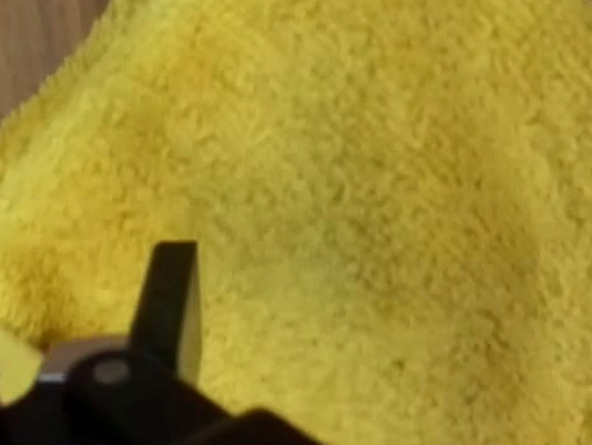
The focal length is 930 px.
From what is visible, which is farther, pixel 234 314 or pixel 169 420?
pixel 234 314

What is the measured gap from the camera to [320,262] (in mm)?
199

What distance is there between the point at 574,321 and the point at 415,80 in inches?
2.49

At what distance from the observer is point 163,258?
148mm

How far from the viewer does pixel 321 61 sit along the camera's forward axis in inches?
7.53

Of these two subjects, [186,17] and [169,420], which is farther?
[186,17]

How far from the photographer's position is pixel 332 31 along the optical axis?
0.191m

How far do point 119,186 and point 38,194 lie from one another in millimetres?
16

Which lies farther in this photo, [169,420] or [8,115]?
[8,115]

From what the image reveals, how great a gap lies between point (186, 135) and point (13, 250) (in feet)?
0.137

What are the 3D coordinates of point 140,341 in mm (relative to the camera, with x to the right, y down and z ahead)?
(-20, 16, 124)

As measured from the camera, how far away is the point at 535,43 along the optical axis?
0.198 metres

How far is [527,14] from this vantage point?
0.197 m

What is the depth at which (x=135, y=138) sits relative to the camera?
0.192 metres

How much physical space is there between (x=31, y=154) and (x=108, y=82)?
0.072 ft

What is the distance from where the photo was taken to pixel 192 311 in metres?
0.142

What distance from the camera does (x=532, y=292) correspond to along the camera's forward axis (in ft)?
0.668

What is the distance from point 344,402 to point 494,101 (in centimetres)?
7.2

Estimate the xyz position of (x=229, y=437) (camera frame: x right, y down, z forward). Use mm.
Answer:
(-7, 21, 95)

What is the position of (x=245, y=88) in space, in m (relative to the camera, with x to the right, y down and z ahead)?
(-0.011, -0.028, 0.192)
